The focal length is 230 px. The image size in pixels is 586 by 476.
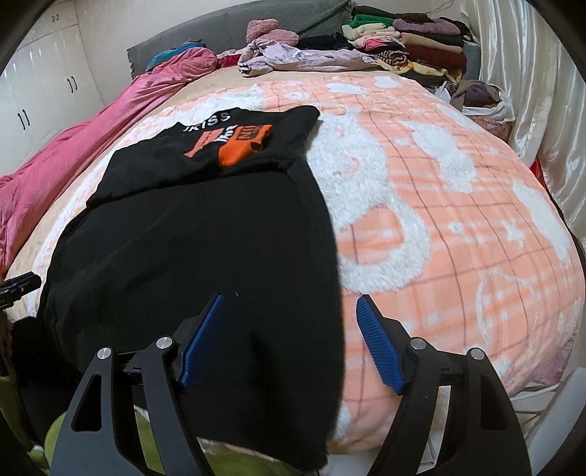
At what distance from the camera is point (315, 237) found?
0.166m

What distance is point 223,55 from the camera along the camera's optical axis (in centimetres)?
125.2

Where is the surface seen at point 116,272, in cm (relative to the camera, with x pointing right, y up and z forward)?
(-17.0, -3.0, 16.8)

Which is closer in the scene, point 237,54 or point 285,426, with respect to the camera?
point 285,426

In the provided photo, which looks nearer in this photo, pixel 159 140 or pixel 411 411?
pixel 411 411

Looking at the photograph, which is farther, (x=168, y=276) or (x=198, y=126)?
(x=198, y=126)

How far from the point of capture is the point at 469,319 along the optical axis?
0.395 feet

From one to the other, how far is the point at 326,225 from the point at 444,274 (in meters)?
0.101

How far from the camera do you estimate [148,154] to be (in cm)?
29.6

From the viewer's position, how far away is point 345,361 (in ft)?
0.421

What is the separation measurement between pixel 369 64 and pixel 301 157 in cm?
76.7

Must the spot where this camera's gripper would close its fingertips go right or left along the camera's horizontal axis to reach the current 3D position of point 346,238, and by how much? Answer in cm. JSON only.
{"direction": "right", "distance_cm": 4.2}

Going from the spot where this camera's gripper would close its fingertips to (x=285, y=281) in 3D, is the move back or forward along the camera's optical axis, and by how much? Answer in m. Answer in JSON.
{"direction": "forward", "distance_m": 0.022}

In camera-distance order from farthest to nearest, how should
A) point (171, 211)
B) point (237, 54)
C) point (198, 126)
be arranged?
point (237, 54) > point (198, 126) > point (171, 211)

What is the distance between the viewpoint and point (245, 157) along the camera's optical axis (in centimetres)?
23.8

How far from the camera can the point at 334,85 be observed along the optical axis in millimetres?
480

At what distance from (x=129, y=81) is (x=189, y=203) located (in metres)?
2.592

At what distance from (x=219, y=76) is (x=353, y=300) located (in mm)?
1334

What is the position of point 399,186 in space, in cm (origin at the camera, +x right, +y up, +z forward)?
(10.6, 5.3, 19.9)

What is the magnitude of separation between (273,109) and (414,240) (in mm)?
357

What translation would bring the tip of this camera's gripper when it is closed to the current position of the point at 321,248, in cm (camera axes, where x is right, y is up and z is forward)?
(2.0, 3.1, 3.1)

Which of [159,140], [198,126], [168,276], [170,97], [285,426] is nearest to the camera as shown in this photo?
[285,426]

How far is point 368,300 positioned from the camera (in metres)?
0.106

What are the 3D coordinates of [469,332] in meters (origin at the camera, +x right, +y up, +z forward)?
(0.131, -0.067, 0.116)

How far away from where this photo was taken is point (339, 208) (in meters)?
0.192

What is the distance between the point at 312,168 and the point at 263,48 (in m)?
1.095

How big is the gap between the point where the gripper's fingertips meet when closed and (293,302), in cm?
1.4
